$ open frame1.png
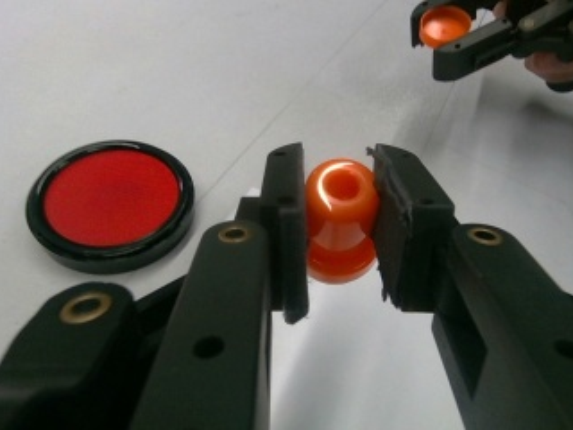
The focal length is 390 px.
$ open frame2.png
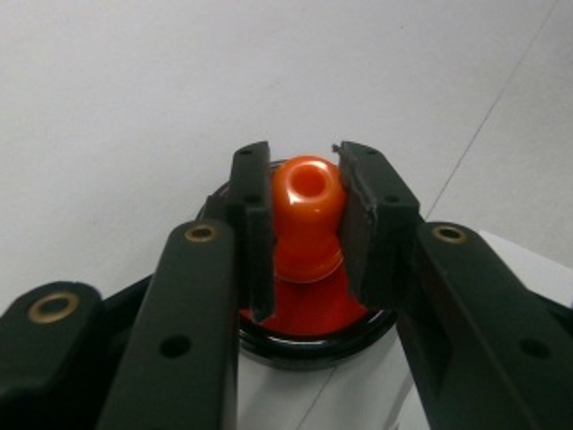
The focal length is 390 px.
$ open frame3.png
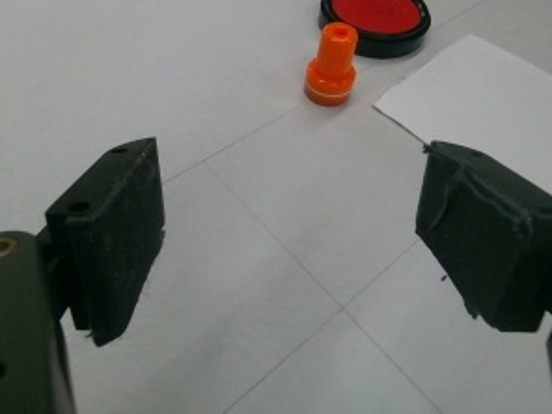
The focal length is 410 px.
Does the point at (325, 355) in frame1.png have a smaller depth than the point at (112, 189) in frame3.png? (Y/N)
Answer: N
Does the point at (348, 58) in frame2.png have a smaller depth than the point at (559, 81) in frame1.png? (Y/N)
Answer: Y
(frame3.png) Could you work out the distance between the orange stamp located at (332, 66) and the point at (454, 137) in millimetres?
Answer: 73
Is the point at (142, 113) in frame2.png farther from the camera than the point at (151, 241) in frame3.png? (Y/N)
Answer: Y
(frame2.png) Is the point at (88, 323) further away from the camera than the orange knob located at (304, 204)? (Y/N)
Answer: N
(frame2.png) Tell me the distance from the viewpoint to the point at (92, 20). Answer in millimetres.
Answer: 203
